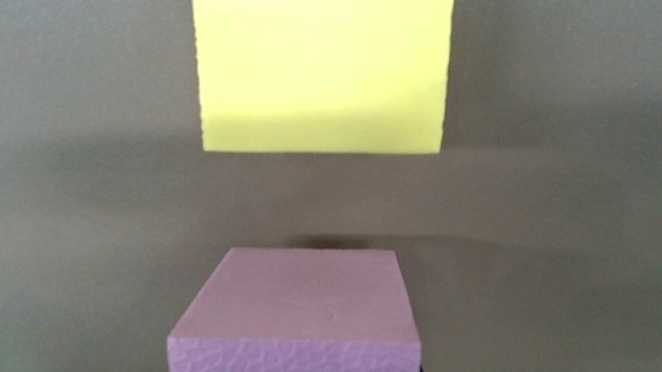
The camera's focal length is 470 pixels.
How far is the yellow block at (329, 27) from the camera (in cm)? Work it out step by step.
Actual size ~ 6.1 cm
Edges: (195, 27), (450, 27)
Size in pixels = 450 - 195 = 255 px
Depth = focal length * actual size / size in pixels = 470 * 6.1 / 255 = 11.2 cm
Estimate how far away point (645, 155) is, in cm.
17.8
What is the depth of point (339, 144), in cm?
12.0
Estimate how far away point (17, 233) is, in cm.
20.2
